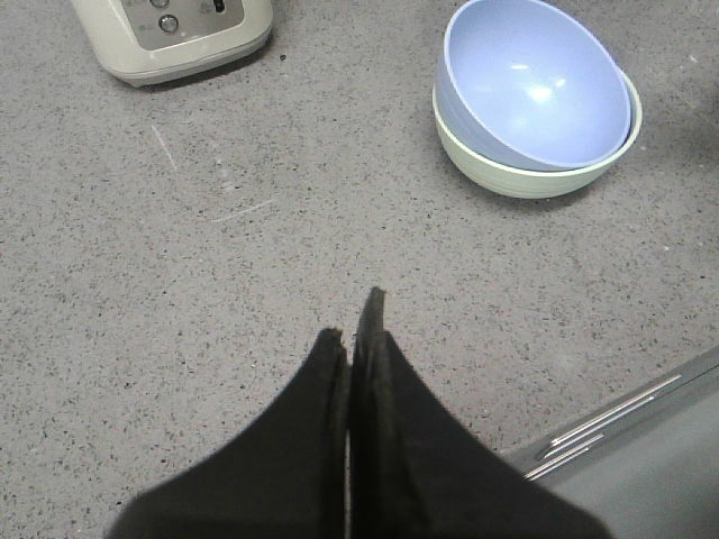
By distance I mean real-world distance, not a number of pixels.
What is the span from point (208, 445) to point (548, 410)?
0.189m

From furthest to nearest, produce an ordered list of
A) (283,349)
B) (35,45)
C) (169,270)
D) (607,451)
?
(35,45)
(169,270)
(283,349)
(607,451)

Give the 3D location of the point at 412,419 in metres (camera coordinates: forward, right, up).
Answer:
(0.082, 0.008, -0.026)

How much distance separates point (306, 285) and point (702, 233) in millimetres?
264

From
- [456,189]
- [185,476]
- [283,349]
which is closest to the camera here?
[185,476]

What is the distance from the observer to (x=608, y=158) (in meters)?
0.331

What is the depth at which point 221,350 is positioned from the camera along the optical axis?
33.5cm

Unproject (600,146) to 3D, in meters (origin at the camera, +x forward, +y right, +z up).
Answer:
(0.355, 0.153, 0.063)

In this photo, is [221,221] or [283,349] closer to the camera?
[283,349]

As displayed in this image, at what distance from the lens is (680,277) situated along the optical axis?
34.9 centimetres

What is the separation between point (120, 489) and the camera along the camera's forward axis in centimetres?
29.5

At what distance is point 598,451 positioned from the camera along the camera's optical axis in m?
0.294

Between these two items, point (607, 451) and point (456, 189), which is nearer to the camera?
point (607, 451)

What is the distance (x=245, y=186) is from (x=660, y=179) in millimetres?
297

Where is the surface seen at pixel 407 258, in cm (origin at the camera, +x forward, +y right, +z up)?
(36.5, 3.1, -0.9)

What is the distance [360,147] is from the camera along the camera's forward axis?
1.385 ft

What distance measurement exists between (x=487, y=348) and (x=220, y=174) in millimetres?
228

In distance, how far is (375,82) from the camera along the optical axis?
1.514ft

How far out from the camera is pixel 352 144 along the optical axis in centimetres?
42.4

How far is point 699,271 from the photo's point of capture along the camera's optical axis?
35.1 centimetres

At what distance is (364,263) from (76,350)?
0.186 meters

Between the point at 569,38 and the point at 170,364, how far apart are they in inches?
13.43

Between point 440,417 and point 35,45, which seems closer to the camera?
point 440,417
